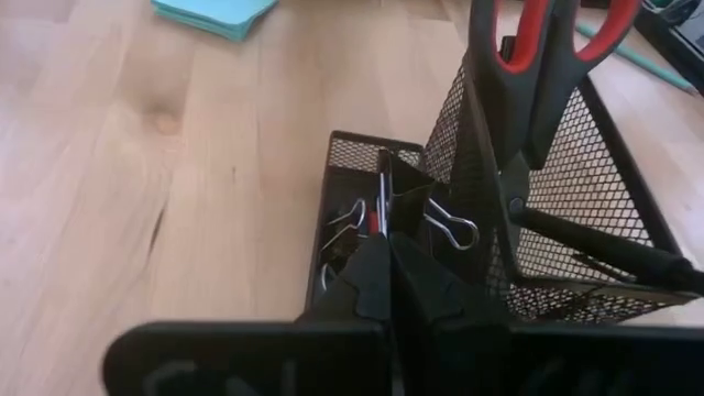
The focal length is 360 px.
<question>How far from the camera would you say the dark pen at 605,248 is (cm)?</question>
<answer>11.3 centimetres</answer>
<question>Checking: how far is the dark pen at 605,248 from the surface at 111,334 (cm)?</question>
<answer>19.4 centimetres</answer>
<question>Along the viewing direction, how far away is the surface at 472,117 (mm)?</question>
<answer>134 millimetres</answer>
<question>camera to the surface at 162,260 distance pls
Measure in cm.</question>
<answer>17.4 centimetres</answer>
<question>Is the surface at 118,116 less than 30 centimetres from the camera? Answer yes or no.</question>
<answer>yes</answer>
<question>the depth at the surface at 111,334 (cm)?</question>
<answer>15.2 centimetres</answer>
